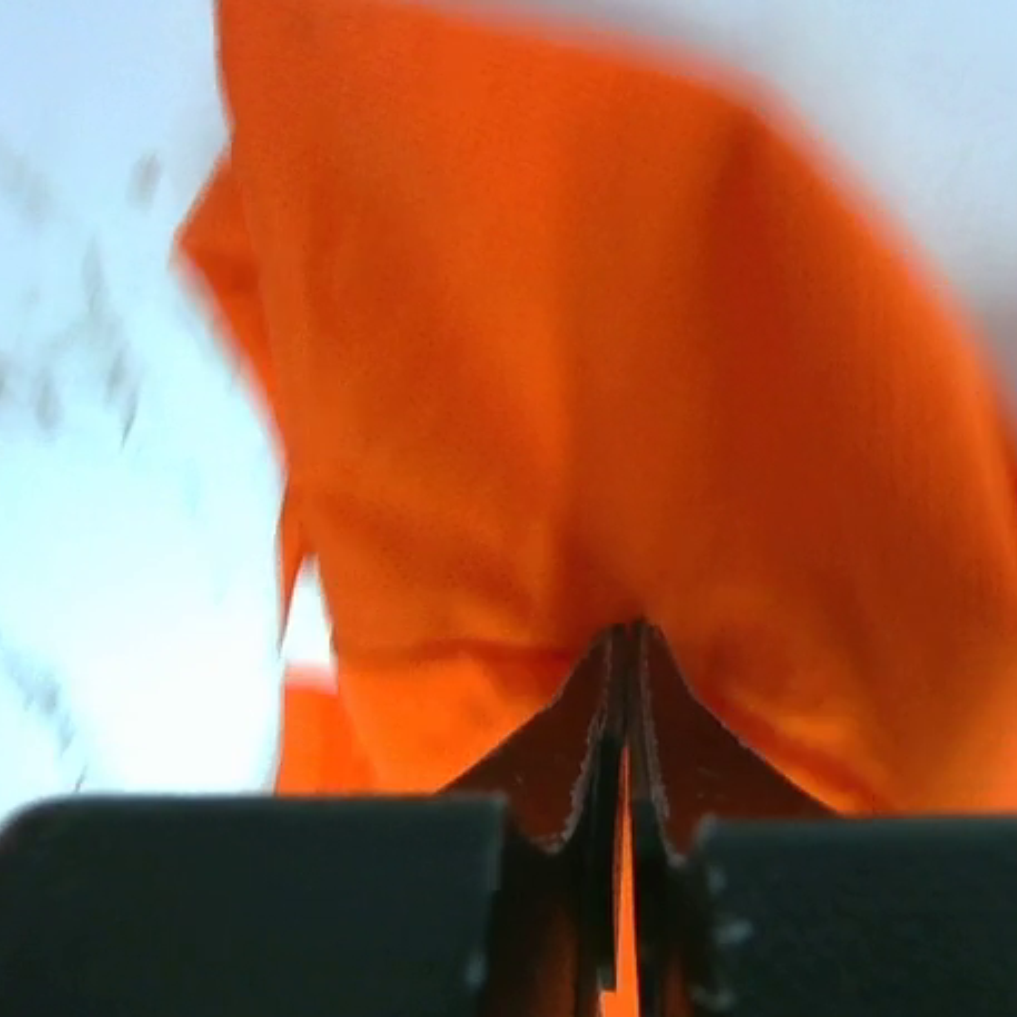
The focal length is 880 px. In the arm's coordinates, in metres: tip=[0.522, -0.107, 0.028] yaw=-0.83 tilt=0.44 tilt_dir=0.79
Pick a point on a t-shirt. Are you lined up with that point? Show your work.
T-shirt: pixel (579, 401)
Going straight down, the gripper lands at: (628, 614)
Error right in the image: about -0.006 m
Error up in the image: about 0.044 m
Image right, in the arm's axes = (cos(yaw), sin(yaw)) = (cos(-0.83), sin(-0.83)) = (0.675, -0.738)
Image up, in the arm's axes = (-sin(yaw), cos(yaw)) = (0.738, 0.675)
Move = error right * image right + error up * image up = -0.006 * (0.675, -0.738) + 0.044 * (0.738, 0.675) = (0.028, 0.034) m
New position = tip + move = (0.522, -0.107) + (0.028, 0.034) = (0.550, -0.073) m
Distance to move = sqrt(0.028^2 + 0.034^2) = 0.044 m
Lined up (within 0.02 m)? 0.044 >= 0.02, so no
